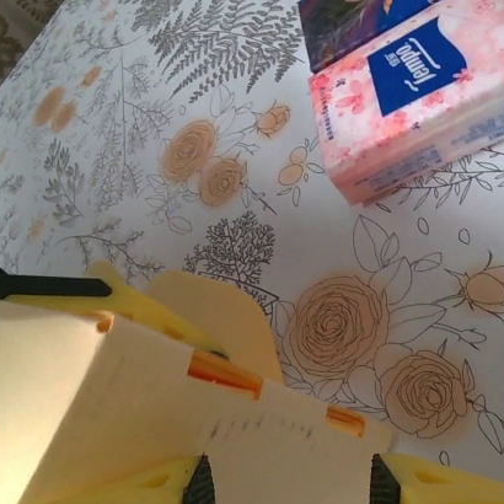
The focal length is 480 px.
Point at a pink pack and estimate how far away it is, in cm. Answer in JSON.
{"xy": [429, 92], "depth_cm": 15.3}
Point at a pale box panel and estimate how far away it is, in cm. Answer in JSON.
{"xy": [282, 481], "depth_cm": 10.6}
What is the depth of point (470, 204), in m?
0.163
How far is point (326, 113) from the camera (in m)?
0.176
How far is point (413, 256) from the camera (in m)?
0.168
